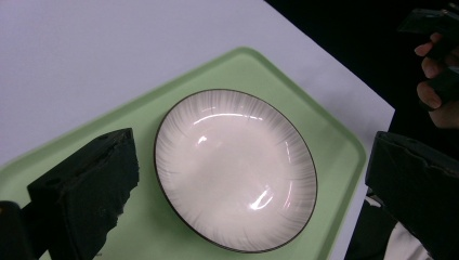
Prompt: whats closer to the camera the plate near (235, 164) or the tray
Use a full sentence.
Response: In the depth comparison of the plate near (235, 164) and the tray, the closer one is the tray.

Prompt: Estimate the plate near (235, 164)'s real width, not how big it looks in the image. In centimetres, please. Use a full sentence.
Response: Side to side, the width of the plate near (235, 164) is about 17.7 cm.

